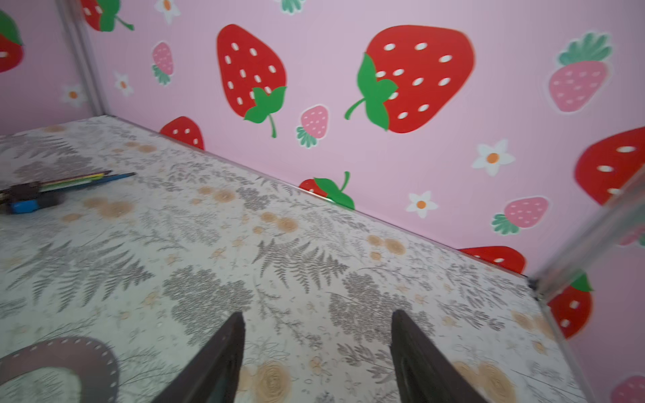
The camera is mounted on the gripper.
<question>Along the viewing direction, how far away is the spot at x=542, y=290 (cm)?</question>
<answer>The camera depth at the spot at x=542, y=290 is 44.9 centimeters.</answer>
<question>What depth does the camera see the spot at x=160, y=333 at (cm)?</question>
<answer>The z-distance from the camera to the spot at x=160, y=333 is 25.7 centimeters.</answer>
<question>closest to cam between the spot at x=120, y=140 and the spot at x=557, y=28?</question>
<answer>Weighing the spot at x=120, y=140 against the spot at x=557, y=28 for camera distance, the nearer is the spot at x=557, y=28.</answer>
